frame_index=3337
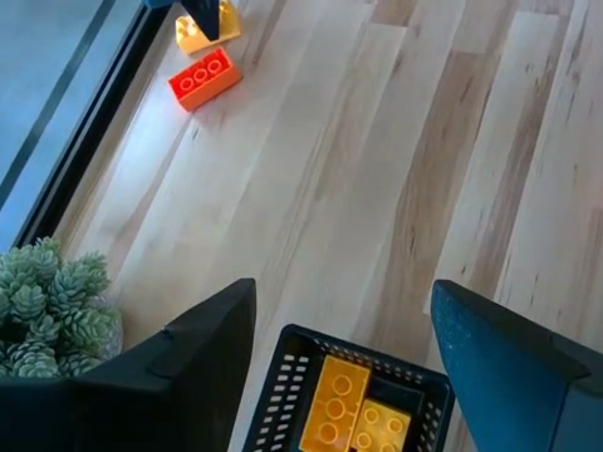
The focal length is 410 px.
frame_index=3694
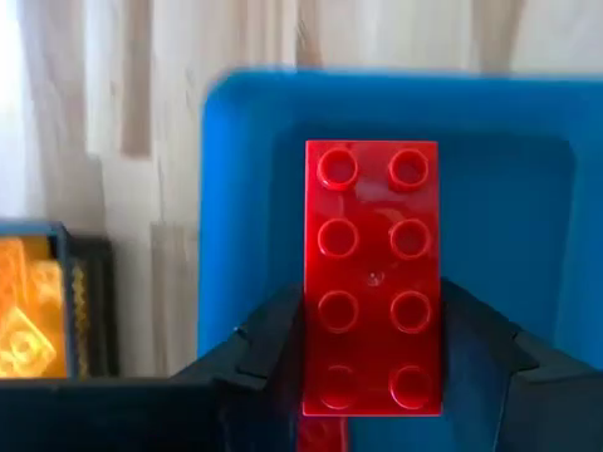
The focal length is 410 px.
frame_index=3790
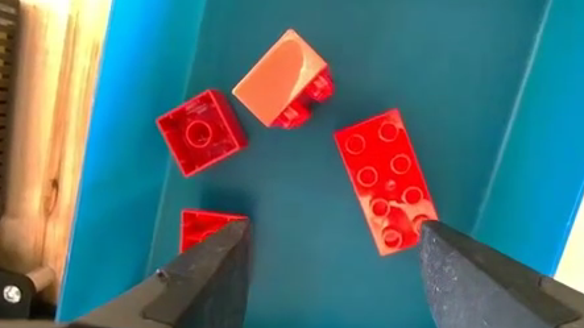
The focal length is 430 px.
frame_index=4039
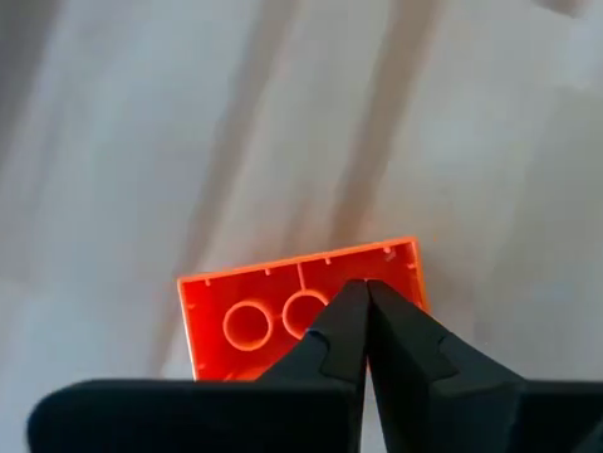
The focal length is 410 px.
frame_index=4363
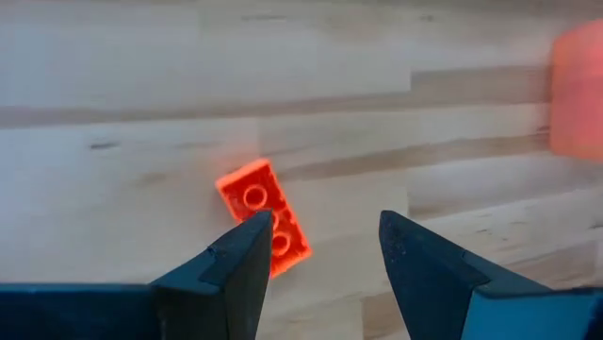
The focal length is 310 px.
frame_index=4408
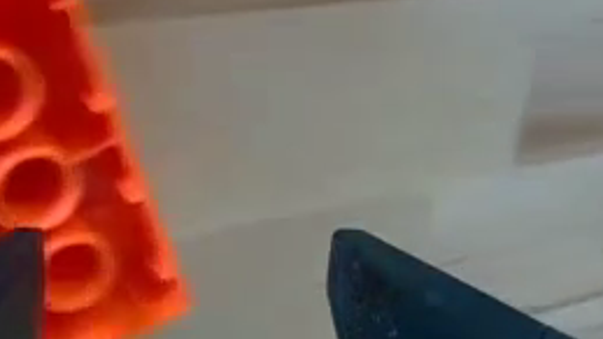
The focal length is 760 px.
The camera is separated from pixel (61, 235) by 4.2 inches.
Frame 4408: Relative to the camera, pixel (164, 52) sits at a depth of 5.1 inches.
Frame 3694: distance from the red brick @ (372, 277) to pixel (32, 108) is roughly 10.7 inches
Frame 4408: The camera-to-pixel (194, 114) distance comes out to 5.4 inches.
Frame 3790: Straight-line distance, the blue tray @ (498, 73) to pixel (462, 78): 0.7 inches.
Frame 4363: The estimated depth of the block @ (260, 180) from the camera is 6.9 inches.
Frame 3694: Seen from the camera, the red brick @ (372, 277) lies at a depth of 3.5 inches.
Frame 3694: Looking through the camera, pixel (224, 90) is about 6.8 inches away.
